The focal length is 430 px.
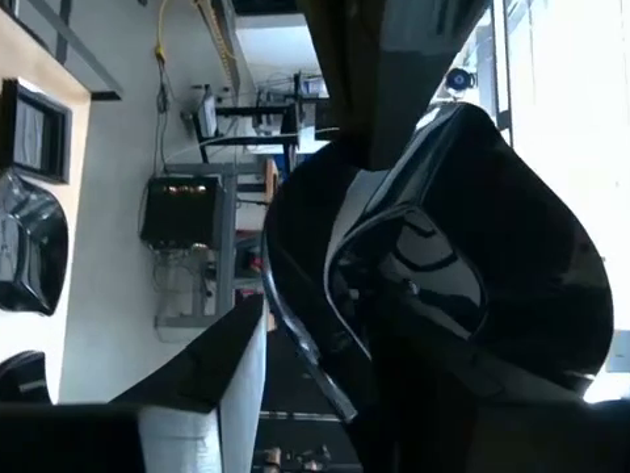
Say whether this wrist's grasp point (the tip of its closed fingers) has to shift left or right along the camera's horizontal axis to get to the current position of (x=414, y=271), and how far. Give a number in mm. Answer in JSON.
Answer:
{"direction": "right", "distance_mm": 24}

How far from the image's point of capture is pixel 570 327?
112 millimetres

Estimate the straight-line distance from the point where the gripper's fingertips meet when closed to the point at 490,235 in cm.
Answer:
4.9

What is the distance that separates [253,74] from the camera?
17.063ft

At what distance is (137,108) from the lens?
2645 millimetres

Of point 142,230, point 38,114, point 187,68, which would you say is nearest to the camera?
point 38,114

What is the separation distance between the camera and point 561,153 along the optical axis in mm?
3109

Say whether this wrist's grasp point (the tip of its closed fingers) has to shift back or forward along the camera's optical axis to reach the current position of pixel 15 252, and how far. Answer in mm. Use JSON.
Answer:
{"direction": "forward", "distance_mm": 168}

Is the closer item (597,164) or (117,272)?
(117,272)

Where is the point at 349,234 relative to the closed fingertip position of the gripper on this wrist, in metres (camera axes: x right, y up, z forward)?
(0.007, 0.019, 0.000)

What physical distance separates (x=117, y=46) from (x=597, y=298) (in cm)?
281.6

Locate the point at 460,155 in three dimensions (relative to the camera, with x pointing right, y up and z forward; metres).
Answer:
(0.040, 0.022, 0.120)

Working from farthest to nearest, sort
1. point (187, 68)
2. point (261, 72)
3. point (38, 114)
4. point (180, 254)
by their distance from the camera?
point (261, 72) → point (187, 68) → point (180, 254) → point (38, 114)

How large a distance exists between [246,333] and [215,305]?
3.232 meters

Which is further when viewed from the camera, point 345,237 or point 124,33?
point 124,33

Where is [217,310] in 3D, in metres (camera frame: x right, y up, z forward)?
(-0.745, -0.563, 3.184)

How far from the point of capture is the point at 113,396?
2.395 metres

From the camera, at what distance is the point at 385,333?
9.1 centimetres

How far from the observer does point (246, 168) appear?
3149 mm

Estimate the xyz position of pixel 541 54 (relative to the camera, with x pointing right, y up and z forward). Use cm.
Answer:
(165.0, 133.2, 322.0)

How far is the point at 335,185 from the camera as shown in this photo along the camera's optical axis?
0.111 m

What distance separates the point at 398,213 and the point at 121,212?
2.658 m

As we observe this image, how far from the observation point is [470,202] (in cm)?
11.8

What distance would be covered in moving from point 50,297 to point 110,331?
2.346 m

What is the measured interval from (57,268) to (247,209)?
3465 millimetres

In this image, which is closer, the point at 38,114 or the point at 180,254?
the point at 38,114

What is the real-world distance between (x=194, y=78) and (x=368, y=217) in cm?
400.6
